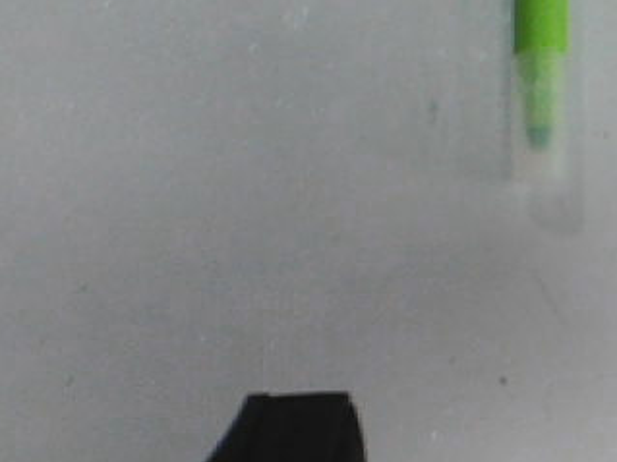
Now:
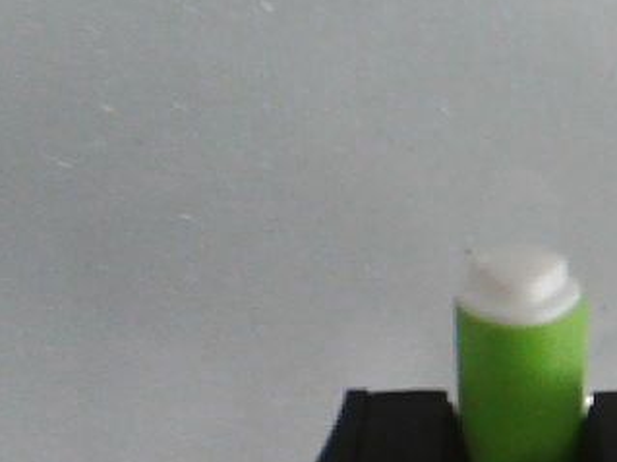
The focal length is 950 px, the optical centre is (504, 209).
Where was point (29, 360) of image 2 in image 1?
out of view
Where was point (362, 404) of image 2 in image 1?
on the gripper
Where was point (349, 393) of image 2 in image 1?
on the gripper
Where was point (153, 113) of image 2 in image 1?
out of view
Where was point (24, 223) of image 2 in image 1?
out of view
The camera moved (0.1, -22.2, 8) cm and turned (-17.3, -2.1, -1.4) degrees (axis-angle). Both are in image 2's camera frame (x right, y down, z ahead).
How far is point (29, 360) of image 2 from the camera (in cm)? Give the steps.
Match in image 1: out of view, so can't triangulate
Estimated depth: about 16.0 cm
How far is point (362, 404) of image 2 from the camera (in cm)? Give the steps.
Match in image 1: it moves with the camera, so can't triangulate
Estimated depth: about 10.7 cm
